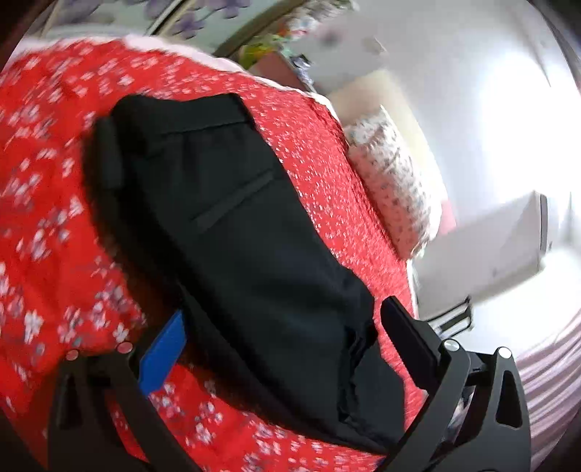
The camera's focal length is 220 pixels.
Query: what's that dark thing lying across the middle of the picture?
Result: it's a black piece of clothing, partly folded.
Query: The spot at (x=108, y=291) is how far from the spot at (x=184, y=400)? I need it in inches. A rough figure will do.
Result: Around 3 in, point to point.
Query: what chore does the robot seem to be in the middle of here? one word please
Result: folding
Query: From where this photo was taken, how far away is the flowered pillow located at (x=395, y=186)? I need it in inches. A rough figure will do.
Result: The flowered pillow located at (x=395, y=186) sits about 37 in away.
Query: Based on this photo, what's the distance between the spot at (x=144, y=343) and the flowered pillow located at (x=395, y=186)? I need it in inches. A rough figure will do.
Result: It's about 43 in.
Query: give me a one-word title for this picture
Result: laundry
